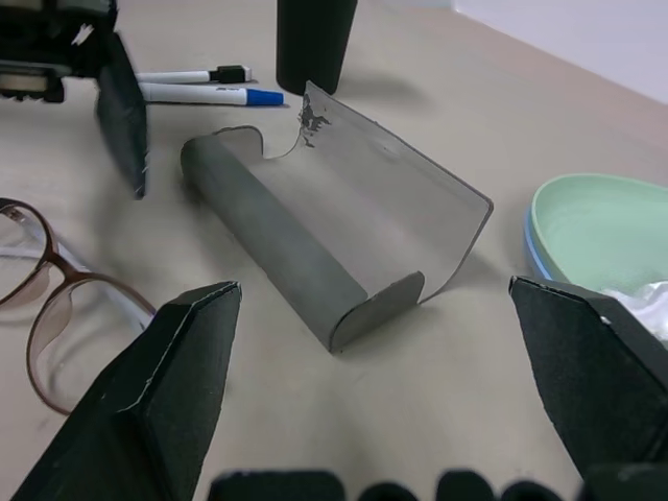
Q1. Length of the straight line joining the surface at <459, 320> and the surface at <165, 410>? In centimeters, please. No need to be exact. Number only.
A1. 17

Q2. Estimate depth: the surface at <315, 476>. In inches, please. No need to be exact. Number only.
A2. 2

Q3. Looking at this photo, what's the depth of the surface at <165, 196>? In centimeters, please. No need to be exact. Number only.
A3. 24

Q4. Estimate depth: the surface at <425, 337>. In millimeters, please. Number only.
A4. 191

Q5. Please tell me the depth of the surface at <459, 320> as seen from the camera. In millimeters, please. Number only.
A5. 202

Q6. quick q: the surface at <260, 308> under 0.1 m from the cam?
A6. No

